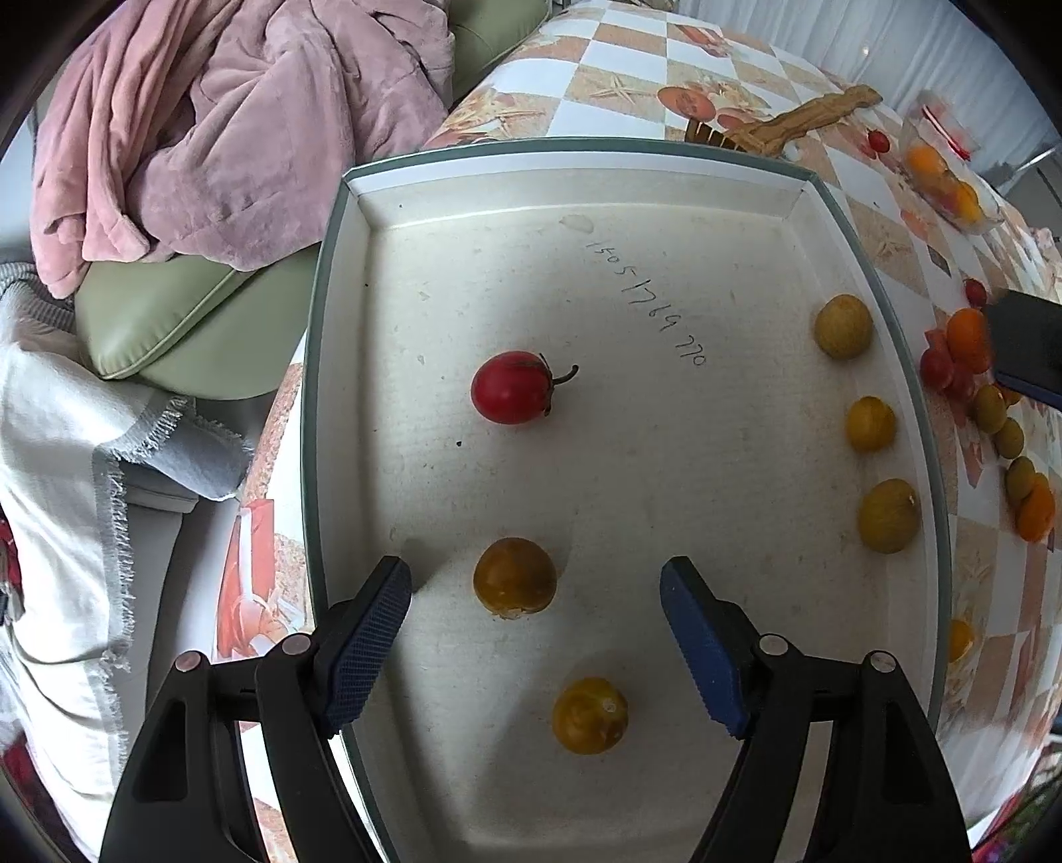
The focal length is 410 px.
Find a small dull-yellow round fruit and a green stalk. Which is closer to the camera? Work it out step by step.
Small dull-yellow round fruit: at (514, 576), depth ≈ 10.1 cm
Green stalk: at (566, 377), depth ≈ 13.2 cm
Comparison: 10.1 < 13.2
Closer: small dull-yellow round fruit
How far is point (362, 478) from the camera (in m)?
0.125
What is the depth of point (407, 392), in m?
0.132
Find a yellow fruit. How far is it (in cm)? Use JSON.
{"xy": [870, 423], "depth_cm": 11.7}
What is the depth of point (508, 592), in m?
0.101
